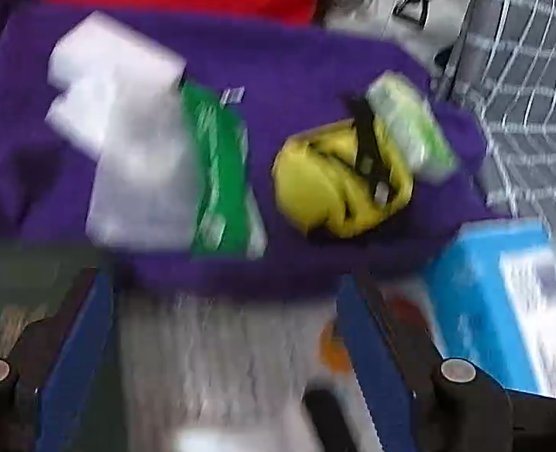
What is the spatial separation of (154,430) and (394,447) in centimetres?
17.8

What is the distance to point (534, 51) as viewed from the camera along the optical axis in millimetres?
383

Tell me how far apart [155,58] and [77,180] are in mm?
100

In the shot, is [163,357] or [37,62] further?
[37,62]

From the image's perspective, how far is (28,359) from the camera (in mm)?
79

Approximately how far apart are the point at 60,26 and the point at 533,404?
0.344 meters

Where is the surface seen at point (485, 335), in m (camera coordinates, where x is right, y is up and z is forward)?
(0.125, -0.069, 0.264)

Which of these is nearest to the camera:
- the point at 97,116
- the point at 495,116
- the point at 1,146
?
the point at 1,146

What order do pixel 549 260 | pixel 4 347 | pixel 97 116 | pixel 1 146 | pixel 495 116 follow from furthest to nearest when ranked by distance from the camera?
pixel 495 116 > pixel 549 260 > pixel 97 116 > pixel 1 146 > pixel 4 347

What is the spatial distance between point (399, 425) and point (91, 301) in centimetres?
7.0

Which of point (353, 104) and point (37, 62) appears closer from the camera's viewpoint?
point (37, 62)

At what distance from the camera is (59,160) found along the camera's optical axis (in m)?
0.267

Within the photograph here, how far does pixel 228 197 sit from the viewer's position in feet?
0.938

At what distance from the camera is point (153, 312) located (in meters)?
0.254

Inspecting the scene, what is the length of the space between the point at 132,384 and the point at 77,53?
0.683 ft

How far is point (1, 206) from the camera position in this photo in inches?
8.96

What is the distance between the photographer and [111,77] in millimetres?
276

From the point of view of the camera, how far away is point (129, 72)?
0.933 ft

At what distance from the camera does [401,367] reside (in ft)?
0.279

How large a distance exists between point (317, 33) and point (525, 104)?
23.8 cm

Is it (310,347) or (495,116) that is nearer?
(310,347)

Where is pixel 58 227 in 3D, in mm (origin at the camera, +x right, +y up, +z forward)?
(-124, -4, 251)

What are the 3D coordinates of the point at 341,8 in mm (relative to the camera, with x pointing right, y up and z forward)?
(63, 197, 405)
